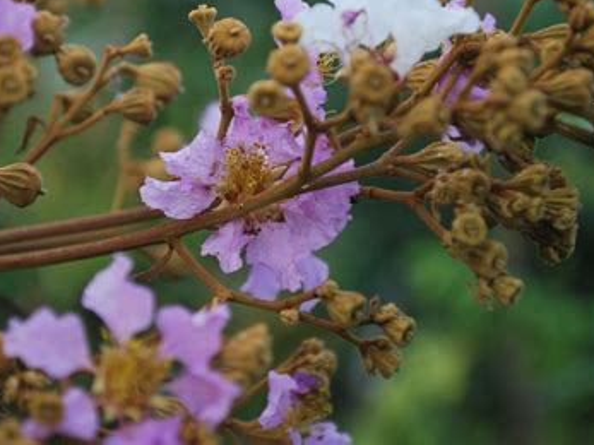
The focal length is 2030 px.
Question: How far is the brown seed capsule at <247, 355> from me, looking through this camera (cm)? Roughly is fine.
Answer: 36

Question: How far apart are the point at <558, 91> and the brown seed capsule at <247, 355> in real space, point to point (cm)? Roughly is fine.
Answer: 8

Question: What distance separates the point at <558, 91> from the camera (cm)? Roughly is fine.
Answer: 38

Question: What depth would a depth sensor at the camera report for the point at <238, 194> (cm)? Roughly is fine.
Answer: 42

